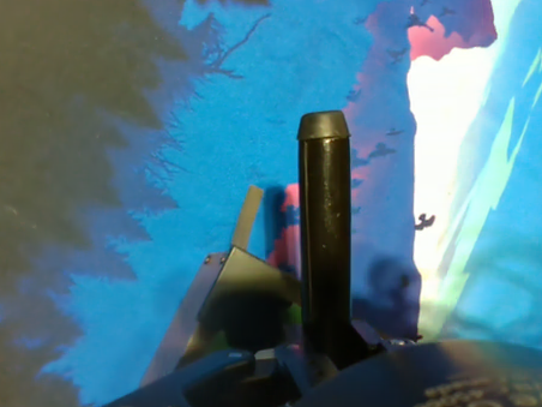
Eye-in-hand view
What's the straight distance from point column 245, row 79 over to point column 59, row 165? Use inches. Just the number. 5.0
What's the straight distance from point column 127, row 85 over to point column 108, row 309? Use inches. Just the number. 5.2
What's the straight distance from point column 7, row 311 over to point column 485, row 172? Use inches. Just the number. 12.6
